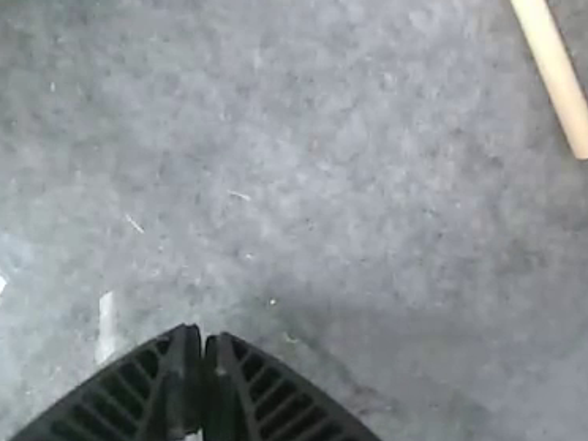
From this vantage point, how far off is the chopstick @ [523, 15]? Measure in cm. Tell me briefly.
It's roughly 14.8 cm from the lens.
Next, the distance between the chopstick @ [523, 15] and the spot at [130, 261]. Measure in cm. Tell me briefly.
Close to 9.4 cm.
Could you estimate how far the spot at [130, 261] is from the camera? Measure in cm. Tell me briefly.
The camera is 14.4 cm from the spot at [130, 261].
